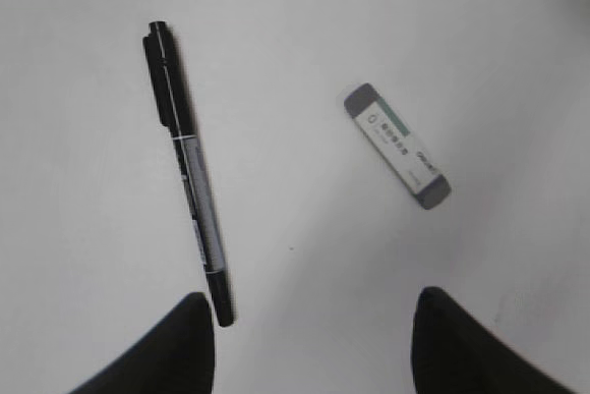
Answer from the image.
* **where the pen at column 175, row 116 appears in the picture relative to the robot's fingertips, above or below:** above
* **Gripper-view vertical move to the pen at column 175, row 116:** up
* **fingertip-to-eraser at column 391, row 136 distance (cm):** 12
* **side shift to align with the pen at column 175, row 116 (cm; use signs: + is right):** -6
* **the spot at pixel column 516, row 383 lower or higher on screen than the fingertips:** lower
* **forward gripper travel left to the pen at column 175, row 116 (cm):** 12
